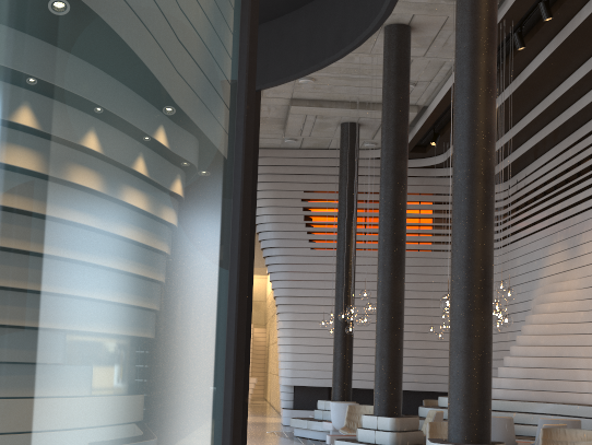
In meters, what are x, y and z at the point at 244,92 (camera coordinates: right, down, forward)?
(-0.10, -0.24, 1.78)

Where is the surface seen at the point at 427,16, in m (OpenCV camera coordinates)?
(1.75, -2.73, 12.99)

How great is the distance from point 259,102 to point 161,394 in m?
2.63

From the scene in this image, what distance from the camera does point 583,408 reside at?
13963 mm

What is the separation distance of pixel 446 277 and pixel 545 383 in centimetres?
588

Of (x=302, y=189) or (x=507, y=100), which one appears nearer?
(x=507, y=100)

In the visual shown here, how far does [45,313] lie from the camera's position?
1.50m

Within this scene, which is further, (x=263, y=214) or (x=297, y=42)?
(x=263, y=214)

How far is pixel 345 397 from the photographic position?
17791 millimetres

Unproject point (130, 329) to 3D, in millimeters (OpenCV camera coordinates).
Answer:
(-274, 178, 1588)

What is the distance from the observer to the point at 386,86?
13.2 metres

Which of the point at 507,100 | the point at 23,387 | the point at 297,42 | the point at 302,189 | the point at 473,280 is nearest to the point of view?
the point at 23,387

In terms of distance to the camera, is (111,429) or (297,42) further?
(297,42)

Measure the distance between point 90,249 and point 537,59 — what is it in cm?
1336

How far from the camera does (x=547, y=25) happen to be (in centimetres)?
1299

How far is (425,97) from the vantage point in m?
17.2

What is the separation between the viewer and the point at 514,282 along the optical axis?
62.0 feet

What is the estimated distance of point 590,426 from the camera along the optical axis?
13.8 m

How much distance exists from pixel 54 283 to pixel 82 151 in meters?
0.22

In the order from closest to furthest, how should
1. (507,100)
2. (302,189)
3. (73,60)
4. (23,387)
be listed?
(23,387)
(73,60)
(507,100)
(302,189)

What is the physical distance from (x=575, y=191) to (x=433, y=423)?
21.8 ft

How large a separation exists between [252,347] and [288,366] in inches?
595

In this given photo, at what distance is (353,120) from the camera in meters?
18.4
